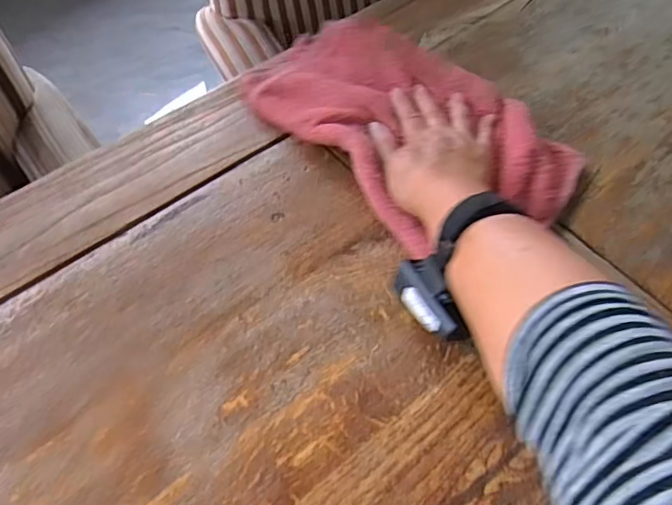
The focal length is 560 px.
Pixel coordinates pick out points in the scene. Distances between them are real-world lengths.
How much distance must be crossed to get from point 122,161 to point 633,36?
23.64 inches

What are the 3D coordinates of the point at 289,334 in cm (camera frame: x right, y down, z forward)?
(-3.8, 6.8, 46.0)

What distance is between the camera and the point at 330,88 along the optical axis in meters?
0.581

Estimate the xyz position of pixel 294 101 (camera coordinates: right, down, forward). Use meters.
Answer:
(-0.043, -0.157, 0.577)

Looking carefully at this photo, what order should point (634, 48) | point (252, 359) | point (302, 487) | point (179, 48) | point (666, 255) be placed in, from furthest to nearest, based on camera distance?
point (179, 48) → point (634, 48) → point (666, 255) → point (252, 359) → point (302, 487)

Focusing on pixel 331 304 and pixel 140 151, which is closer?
pixel 331 304

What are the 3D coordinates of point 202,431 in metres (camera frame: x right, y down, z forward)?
(-0.100, 0.134, 0.416)

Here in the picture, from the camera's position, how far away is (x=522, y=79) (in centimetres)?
62.0

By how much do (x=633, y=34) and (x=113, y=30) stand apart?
70.57 inches

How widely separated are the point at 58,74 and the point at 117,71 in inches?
11.23

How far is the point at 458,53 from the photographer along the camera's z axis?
2.138ft

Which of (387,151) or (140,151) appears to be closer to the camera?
(387,151)

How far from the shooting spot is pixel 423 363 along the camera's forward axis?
442 millimetres

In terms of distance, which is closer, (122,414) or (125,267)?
(122,414)

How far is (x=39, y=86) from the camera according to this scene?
0.812 metres

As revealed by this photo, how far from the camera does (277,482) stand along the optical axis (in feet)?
1.303

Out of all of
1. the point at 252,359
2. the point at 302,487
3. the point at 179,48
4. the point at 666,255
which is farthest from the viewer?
the point at 179,48

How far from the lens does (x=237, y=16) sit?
878 mm

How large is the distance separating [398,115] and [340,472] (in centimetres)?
33.8

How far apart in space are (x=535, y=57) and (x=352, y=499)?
52.1 cm

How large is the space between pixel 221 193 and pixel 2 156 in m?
0.407

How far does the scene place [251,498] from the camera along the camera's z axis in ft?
1.285

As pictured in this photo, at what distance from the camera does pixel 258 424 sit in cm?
42.0
